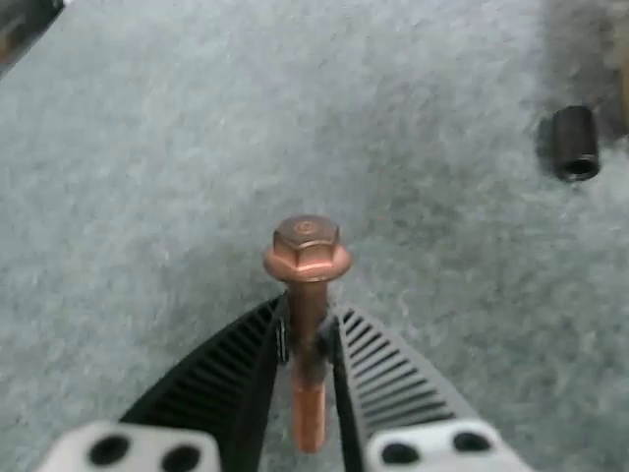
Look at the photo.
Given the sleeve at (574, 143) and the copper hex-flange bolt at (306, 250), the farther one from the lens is the sleeve.
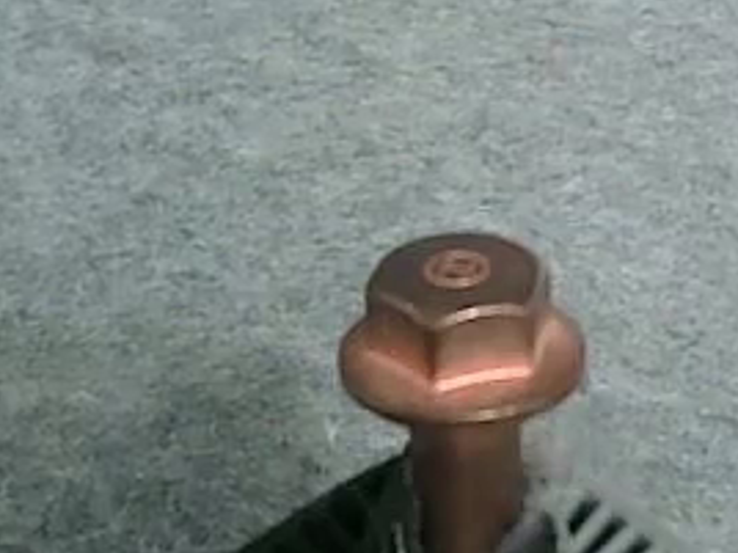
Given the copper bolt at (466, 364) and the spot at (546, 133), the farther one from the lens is the spot at (546, 133).
